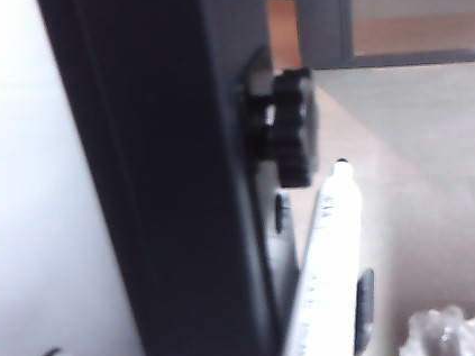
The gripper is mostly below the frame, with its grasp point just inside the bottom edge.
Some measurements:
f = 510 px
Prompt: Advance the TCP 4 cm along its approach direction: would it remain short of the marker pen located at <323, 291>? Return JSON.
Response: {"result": false}

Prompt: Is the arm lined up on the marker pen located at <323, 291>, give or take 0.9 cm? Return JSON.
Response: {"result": false}

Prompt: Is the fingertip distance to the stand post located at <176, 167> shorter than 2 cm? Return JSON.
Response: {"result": false}

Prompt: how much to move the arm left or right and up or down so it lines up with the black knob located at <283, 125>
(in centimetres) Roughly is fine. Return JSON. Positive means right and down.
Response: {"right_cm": 1, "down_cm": -4}

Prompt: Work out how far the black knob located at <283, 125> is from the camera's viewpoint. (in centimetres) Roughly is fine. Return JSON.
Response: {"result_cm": 9}

